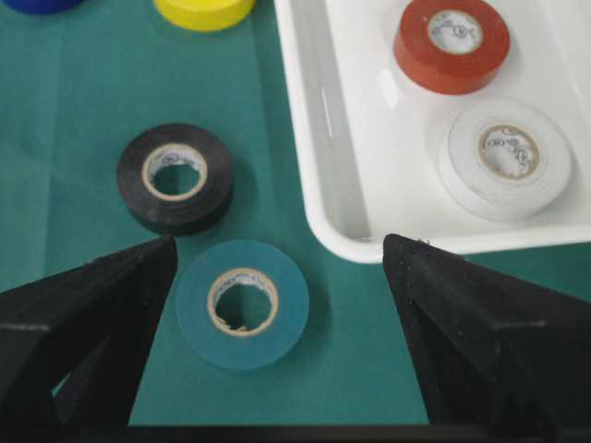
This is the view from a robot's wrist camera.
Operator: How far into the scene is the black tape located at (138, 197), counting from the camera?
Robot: 334 mm
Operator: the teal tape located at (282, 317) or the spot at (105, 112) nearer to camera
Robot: the teal tape located at (282, 317)
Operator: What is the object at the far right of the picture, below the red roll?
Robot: It is a roll of white tape.
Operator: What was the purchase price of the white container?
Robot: The price of the container cannot be determined from the photo.
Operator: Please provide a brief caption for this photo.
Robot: Colourful tape rolls in and around a white tray
